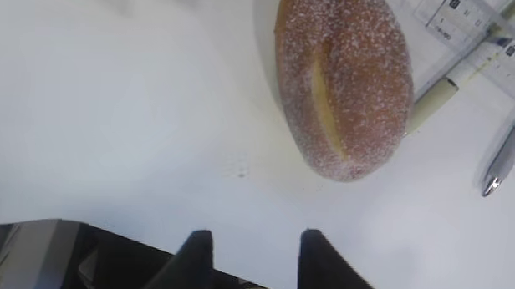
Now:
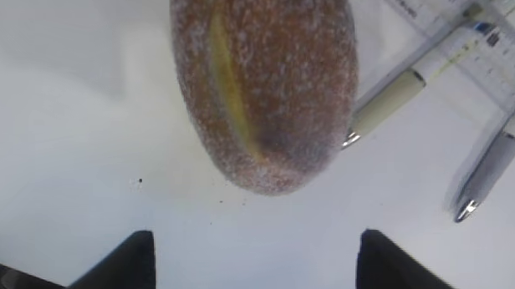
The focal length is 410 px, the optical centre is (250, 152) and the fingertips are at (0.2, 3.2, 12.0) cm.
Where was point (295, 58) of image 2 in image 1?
[373, 87]
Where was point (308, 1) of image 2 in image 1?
[382, 49]
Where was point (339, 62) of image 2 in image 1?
[402, 87]
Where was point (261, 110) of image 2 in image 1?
[349, 123]
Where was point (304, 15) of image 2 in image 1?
[379, 58]
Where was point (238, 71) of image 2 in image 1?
[332, 97]
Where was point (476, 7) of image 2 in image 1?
[496, 25]
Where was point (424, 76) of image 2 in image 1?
[456, 82]
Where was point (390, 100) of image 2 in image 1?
[431, 103]
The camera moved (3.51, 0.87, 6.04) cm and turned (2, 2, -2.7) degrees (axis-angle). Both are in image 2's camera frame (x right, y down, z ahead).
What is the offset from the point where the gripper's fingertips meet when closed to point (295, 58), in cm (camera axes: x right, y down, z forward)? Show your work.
Same point in image 1: (373, 87)
Lens distortion: small
Corrected for the turn = (373, 87) rotated by (-2, -2, 2.7) degrees = (360, 108)
Disparity in x = 360 − 295 = 65 px
Pixels from centre = 360 − 250 = 110 px
Depth = (focal length × move right − pixels from centre × move ahead) / disparity = (410 × 3.51 − 110 × 6.04) / 65 = (1439.1 − 664.4) / 65 = 774.7 / 65 = 11.9 cm
Right of the camera = (x − centre x) × depth / focal length = (295 − 250) × 11.9 / 410 = 1.3 cm
Down from the camera = (y − centre y) × depth / focal length = (58 − 152) × 11.9 / 410 = -2.7 cm
From the fingertips = (right, down, depth) − fingertips = (1.3, -2.7, 11.9) − (0.2, 3.2, 12.0) = (1.1, -5.9, -0.1) cm
Between the fingers? no
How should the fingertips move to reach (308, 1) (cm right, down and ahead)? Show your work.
Same point in image 1: (382, 49)
Lens distortion: small
Corrected for the turn = (382, 49) rotated by (-2, -2, 2.7) degrees = (370, 71)
Disparity in y = 71 − 1 = 70 px
Pixels from centre = 71 − 152 = -81 px
Depth = (focal length × move down − pixels from centre × move ahead) / disparity = (410 × 0.87 − (-81) × 6.04) / 70 = (356.7 − (-489.24)) / 70 = 845.94 / 70 = 12.1 cm
Right of the camera = (x − centre x) × depth / focal length = (308 − 250) × 12.1 / 410 = 1.7 cm
Down from the camera = (y − centre y) × depth / focal length = (1 − 152) × 12.1 / 410 = -4.5 cm
From the fingertips = (right, down, depth) − fingertips = (1.7, -4.5, 12.1) − (0.2, 3.2, 12.0) = (1.5, -7.7, 0.1) cm
Between the fingers? no
